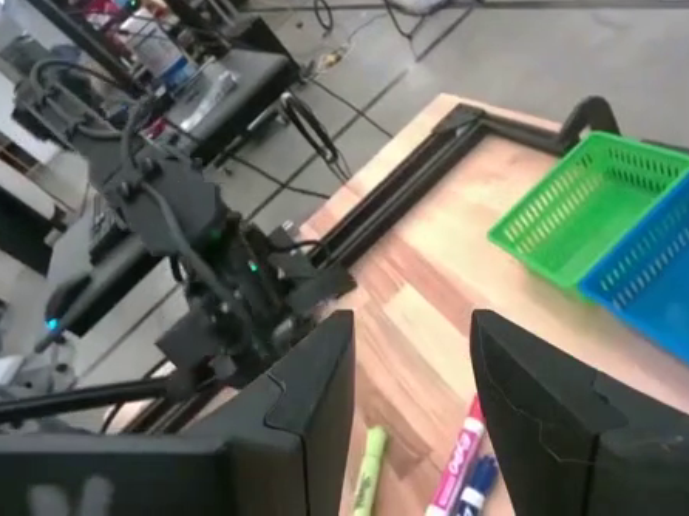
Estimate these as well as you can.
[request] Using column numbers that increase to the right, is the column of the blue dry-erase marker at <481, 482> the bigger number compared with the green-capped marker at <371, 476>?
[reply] yes
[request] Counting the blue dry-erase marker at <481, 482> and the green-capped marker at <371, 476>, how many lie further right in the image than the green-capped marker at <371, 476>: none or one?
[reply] one
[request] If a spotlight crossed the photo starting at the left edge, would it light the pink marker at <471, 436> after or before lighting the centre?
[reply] after
